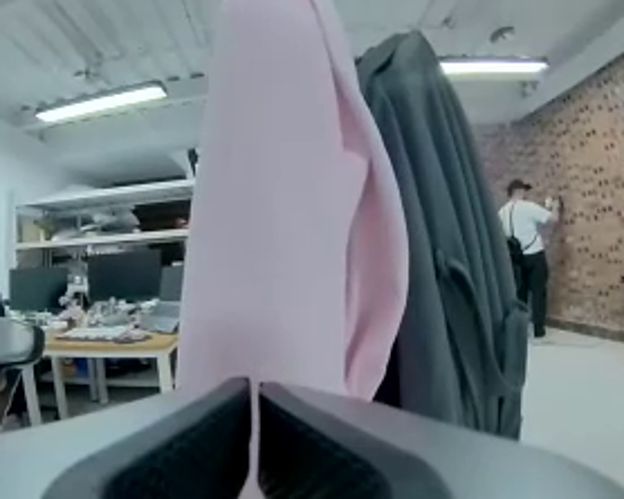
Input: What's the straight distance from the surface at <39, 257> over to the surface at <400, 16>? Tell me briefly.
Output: Somewhere around 13.0 ft.
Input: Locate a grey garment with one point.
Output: <450, 225>
